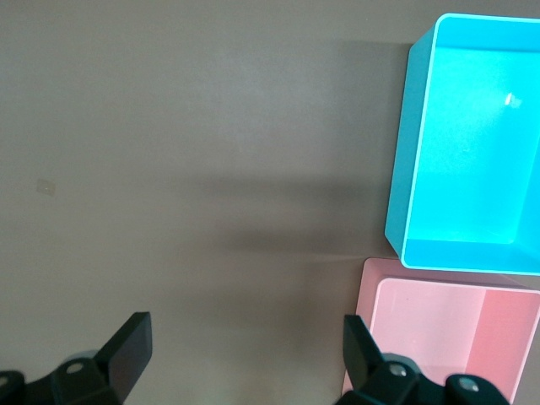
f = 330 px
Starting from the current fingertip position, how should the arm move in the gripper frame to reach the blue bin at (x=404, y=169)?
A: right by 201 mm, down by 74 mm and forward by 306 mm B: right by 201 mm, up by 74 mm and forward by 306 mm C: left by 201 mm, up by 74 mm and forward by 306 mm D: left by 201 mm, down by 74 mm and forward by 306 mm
B
